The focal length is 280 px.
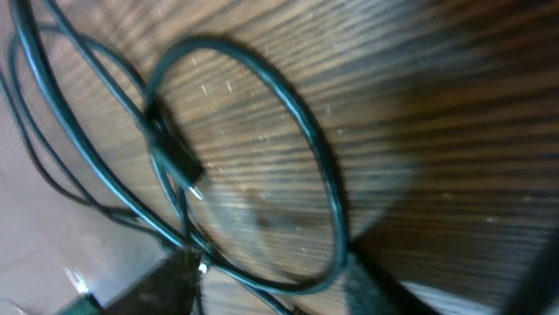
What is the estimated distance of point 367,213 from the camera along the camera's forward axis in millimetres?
86

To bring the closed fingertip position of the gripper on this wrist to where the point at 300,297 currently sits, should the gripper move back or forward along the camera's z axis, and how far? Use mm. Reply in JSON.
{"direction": "forward", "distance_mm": 36}

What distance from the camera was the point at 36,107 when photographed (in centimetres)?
23.4

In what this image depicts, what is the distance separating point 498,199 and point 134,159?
0.17m

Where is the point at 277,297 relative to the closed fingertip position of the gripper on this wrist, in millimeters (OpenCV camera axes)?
(0, 36, 48)

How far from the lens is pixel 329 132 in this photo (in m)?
0.08

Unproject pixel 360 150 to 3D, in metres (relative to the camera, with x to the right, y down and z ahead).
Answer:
(0.023, -0.002, 0.078)

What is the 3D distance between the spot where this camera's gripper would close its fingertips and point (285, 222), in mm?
19

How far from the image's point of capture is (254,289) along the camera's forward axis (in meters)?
0.15

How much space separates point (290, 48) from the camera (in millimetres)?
76

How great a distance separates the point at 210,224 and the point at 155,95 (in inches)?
2.73

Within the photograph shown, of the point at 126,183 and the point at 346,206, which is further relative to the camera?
the point at 126,183

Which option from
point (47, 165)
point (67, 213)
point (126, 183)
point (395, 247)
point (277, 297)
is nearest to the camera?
point (395, 247)

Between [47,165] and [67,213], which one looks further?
[67,213]

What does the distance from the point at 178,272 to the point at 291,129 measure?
0.05m

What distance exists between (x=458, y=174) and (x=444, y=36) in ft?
0.10

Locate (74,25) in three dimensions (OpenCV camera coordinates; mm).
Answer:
(-98, -63, 136)

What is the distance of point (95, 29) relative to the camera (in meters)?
0.13

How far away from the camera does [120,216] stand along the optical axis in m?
0.23

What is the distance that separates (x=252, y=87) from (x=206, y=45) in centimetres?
2.1

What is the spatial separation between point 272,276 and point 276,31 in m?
0.11

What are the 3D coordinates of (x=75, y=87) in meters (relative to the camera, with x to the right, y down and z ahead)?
(-0.121, -0.041, 0.168)

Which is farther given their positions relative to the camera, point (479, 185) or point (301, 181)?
point (301, 181)

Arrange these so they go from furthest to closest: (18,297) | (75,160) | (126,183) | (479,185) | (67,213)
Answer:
(18,297) → (67,213) → (75,160) → (126,183) → (479,185)

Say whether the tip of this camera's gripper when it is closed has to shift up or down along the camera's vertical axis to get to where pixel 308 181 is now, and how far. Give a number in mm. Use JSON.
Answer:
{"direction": "up", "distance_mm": 26}

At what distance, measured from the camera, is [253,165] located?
0.11 meters

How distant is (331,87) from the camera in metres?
0.07
